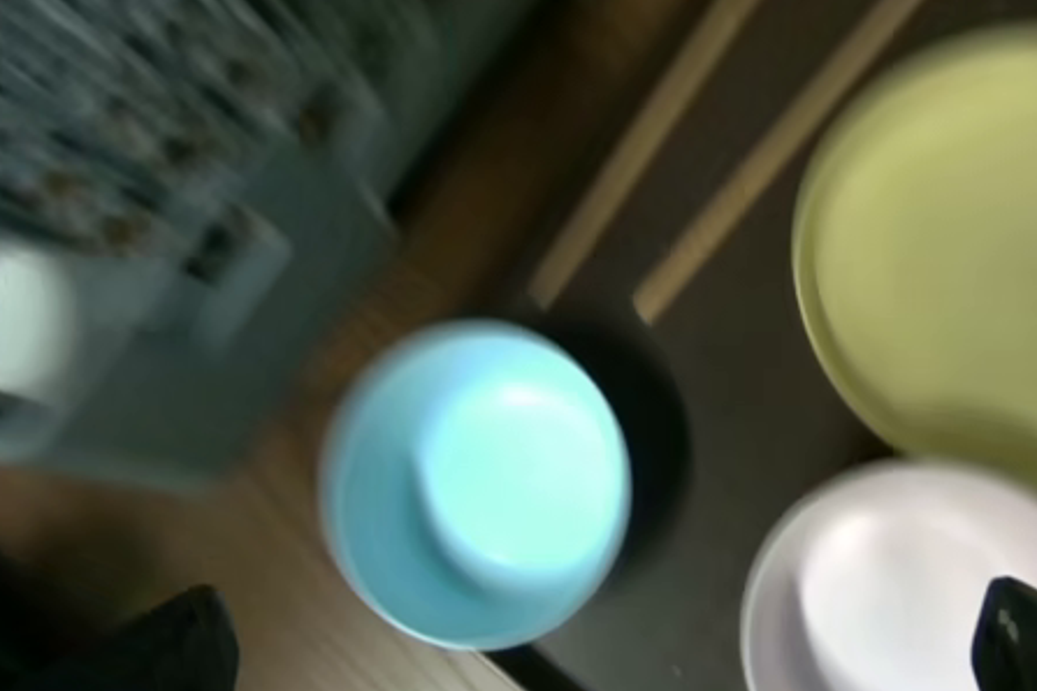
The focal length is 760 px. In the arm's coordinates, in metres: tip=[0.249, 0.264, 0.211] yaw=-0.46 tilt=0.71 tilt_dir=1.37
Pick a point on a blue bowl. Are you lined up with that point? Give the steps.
Blue bowl: at (474, 451)
Spot straight below the gripper: (709, 595)
Error right in the picture ~ -0.100 m
Error up in the picture ~ 0.060 m
Picture right, in the arm's axes = (cos(yaw), sin(yaw)) = (cos(-0.46), sin(-0.46)) = (0.896, -0.444)
Picture up, in the arm's axes = (-sin(yaw), cos(yaw)) = (0.444, 0.896)
Move = error right * picture right + error up * picture up = -0.100 * (0.896, -0.444) + 0.060 * (0.444, 0.896) = (-0.063, 0.098) m
Goal = tip + move = (0.249, 0.264) + (-0.063, 0.098) = (0.186, 0.362) m
Length of the move = sqrt((-0.063)**2 + 0.098**2) = 0.117 m
Lined up (within 0.02 m)? 0.117 >= 0.02, so no
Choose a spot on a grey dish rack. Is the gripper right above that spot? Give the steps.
Grey dish rack: at (221, 237)
Spot straight below the gripper: (709, 595)
Error right in the picture ~ -0.178 m
Error up in the picture ~ 0.134 m
Picture right, in the arm's axes = (cos(yaw), sin(yaw)) = (cos(-0.46), sin(-0.46)) = (0.896, -0.444)
Picture up, in the arm's axes = (-sin(yaw), cos(yaw)) = (0.444, 0.896)
Move = error right * picture right + error up * picture up = -0.178 * (0.896, -0.444) + 0.134 * (0.444, 0.896) = (-0.100, 0.199) m
Goal = tip + move = (0.249, 0.264) + (-0.100, 0.199) = (0.149, 0.463) m
Length of the move = sqrt((-0.100)**2 + 0.199**2) = 0.223 m
Lined up (within 0.02 m)? 0.223 >= 0.02, so no
